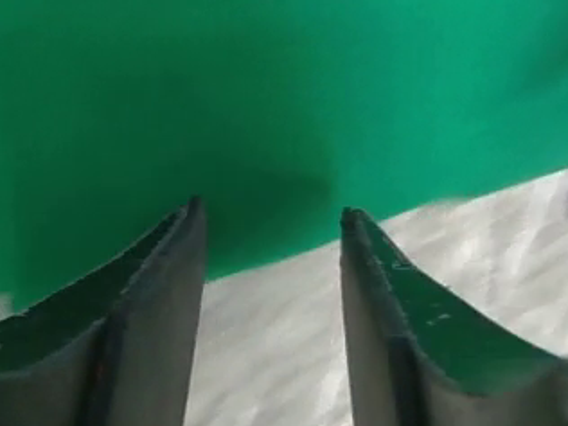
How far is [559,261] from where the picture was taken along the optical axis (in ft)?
1.07

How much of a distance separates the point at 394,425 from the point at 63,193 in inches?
4.80

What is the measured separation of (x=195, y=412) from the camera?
23.3cm

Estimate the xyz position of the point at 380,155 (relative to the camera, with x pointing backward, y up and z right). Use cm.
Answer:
(-22.6, 1.9, 3.1)

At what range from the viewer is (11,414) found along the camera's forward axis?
5.4cm

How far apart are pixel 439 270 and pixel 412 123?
0.07 m

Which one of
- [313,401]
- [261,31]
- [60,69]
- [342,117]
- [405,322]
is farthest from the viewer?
[313,401]

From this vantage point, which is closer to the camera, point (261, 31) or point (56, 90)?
point (56, 90)

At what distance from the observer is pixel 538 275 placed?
319 millimetres

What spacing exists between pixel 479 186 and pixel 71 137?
0.516ft

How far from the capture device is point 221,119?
187mm

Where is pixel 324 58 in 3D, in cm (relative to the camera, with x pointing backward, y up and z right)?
(-19.6, 4.4, 1.1)

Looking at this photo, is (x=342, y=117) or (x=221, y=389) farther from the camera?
(x=221, y=389)

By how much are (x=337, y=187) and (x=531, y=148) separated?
0.09m

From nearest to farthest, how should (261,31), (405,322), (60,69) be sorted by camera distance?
1. (405,322)
2. (60,69)
3. (261,31)

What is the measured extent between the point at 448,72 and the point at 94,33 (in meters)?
0.12

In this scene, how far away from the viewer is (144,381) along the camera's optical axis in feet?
0.32

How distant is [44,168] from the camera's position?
165 millimetres

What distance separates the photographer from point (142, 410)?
0.314ft

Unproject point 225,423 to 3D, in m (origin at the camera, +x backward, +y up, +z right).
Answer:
(-0.243, -0.070, -0.019)

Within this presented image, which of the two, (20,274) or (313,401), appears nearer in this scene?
(20,274)

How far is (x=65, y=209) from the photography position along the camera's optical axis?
6.76 inches
